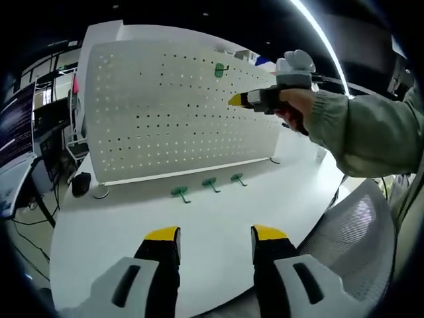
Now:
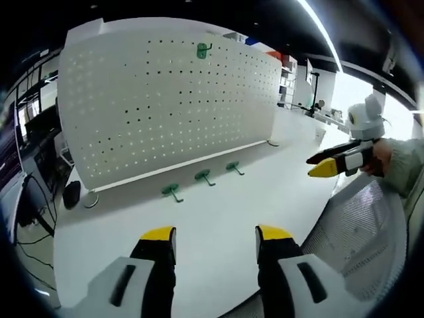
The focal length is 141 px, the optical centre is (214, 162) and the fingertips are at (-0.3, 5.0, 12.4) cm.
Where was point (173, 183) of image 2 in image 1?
[182, 186]
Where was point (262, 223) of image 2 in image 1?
[257, 224]
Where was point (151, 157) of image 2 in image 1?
[164, 161]
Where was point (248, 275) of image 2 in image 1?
[244, 273]
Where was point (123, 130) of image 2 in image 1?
[138, 132]
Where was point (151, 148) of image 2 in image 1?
[164, 153]
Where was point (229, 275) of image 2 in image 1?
[227, 272]
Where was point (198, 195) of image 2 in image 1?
[204, 200]
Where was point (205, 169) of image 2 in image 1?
[211, 177]
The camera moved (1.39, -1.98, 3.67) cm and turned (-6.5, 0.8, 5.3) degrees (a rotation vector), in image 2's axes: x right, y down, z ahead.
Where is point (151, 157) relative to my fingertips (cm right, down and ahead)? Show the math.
Same point in image 1: (164, 161)
Lens distortion: too large to triangulate
Depth by eye ≈ 33.1 cm
Right of the camera ≈ -16.0 cm
Down from the camera ≈ -1.2 cm
Offset = (right, down, depth) − fingertips = (-16.0, -1.2, 33.1) − (-0.3, 5.0, 12.4) = (-15.7, -6.2, 20.7) cm
Between the fingers? no
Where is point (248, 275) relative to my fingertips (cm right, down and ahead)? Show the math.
Same point in image 1: (244, 273)
Lens distortion: too large to triangulate
Depth by eye ≈ 15.8 cm
Right of the camera ≈ 5.2 cm
Down from the camera ≈ 17.3 cm
Offset = (right, down, depth) − fingertips = (5.2, 17.3, 15.8) − (-0.3, 5.0, 12.4) = (5.5, 12.3, 3.4) cm
Between the fingers? no
